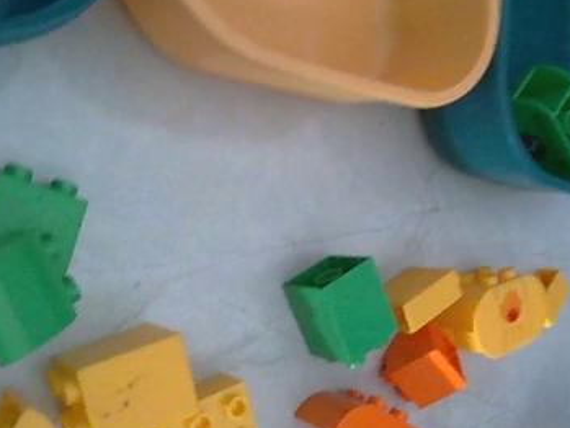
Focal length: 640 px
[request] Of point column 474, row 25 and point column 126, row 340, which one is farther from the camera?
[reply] point column 474, row 25
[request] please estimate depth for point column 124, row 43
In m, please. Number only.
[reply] 0.260
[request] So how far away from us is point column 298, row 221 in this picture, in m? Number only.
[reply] 0.303
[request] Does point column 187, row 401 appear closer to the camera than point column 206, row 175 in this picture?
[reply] Yes.
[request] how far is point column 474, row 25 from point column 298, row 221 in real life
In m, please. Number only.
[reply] 0.120
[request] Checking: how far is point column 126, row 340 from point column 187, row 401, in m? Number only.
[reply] 0.032
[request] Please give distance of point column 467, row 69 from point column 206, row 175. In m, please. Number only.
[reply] 0.122
